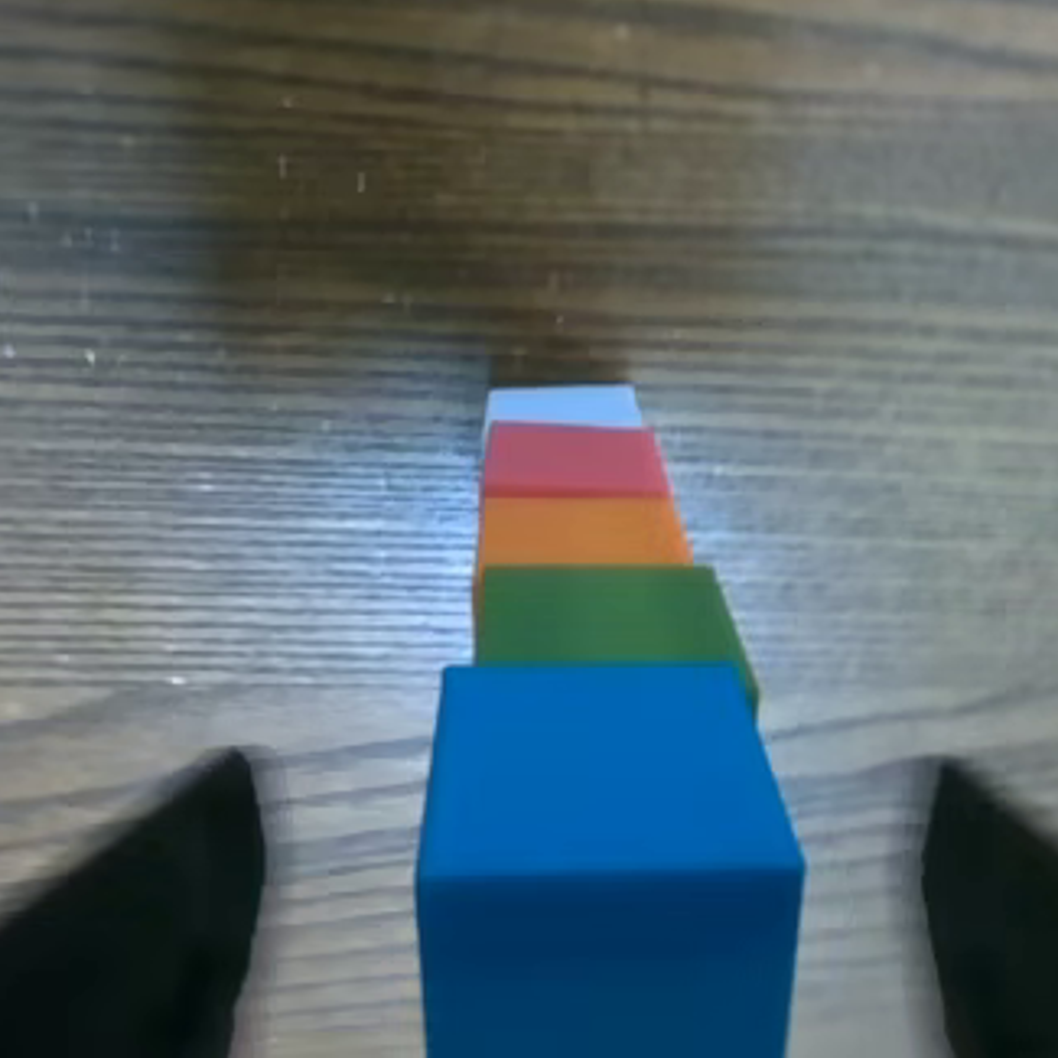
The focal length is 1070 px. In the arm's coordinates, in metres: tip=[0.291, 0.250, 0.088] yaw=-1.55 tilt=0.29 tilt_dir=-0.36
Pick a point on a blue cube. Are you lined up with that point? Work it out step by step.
Blue cube: pixel (607, 861)
Going straight down, the gripper lands at: (595, 799)
Error right in the picture ≈ 0.000 m
Error up in the picture ≈ 0.009 m (as if seen from straight overhead; perspective puts the point's pixel below the landing spot)
Picture right, in the arm's axes = (cos(yaw), sin(yaw)) = (cos(-1.55), sin(-1.55)) = (0.021, -1.000)
Picture up, in the arm's axes = (-sin(yaw), cos(yaw)) = (1.000, 0.021)
Move = error right × picture right + error up × picture up = 0.000 × (0.021, -1.000) + 0.009 × (1.000, 0.021) = (0.009, 0.000) m
New position = tip + move = (0.291, 0.250) + (0.009, 0.000) = (0.300, 0.250) m
Distance to move = √(0.009² + 0.000²) = 0.009 m
Lined up (within 0.02 m)? 0.009 < 0.02, so yes
